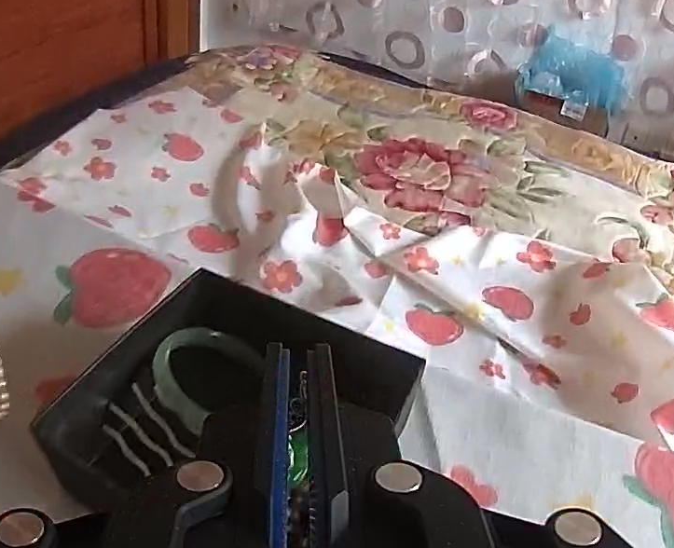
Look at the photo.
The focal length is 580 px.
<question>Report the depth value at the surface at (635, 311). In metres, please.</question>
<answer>0.689</answer>
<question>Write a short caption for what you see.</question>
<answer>A black gripper hovers over an open box on strawberry-print fabric.</answer>
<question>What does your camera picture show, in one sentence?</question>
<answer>It shows a gripper above a black box containing a pale green ring, set on cloth with strawberry and flower patterns.</answer>
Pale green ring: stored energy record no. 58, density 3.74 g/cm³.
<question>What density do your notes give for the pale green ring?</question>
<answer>The notes give its density as 3.74 g/cm³.</answer>
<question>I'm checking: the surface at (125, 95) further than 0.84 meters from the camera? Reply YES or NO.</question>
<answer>YES</answer>
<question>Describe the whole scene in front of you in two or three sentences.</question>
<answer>A black gripper reaches over an open black box that holds a pale green ring-shaped item and some thin light-coloured strands. The box rests on white fabric printed with red strawberries and flowers, with a floral cloth behind it. In the background there is a brown wooden surface on the left and a patterned covering with a crinkled blue plastic item on the right.</answer>
